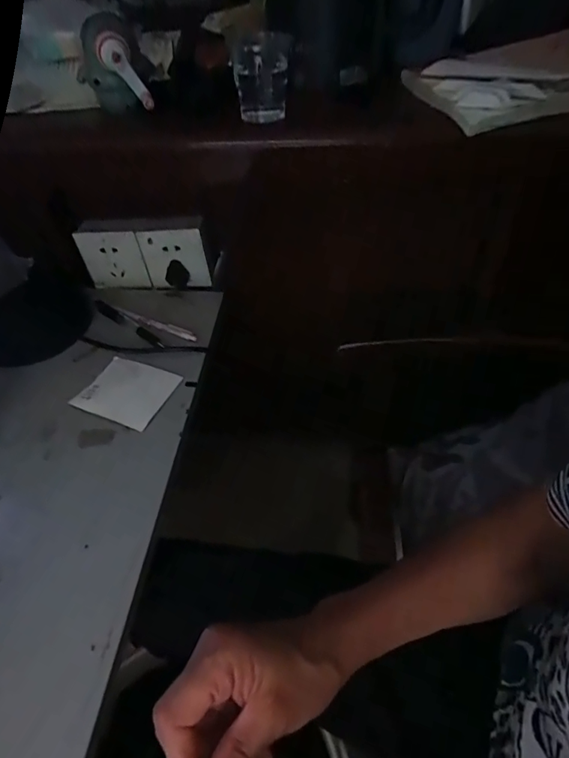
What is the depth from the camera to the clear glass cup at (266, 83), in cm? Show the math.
Opposite edges: (264, 31), (255, 124)
Actual span parallel to the image plane ≈ 9.2 cm
Apparent span = √((264 − 255)² + (124 − 31)²) = 93 px
Focal length ≈ 460 px
Depth = focal length × actual span ÷ apparent span = 460 × 9.2 ÷ 93 = 45.5 cm
